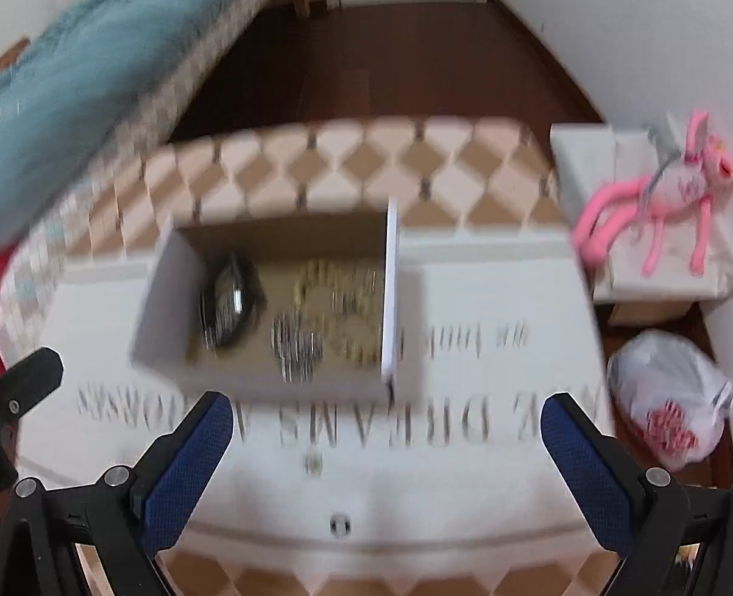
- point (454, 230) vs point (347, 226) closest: Point (347, 226).
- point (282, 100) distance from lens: 1.223 m.
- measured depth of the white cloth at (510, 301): 0.283 m.
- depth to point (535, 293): 0.284 m.
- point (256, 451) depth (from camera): 0.250 m.
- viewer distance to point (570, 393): 0.243 m.
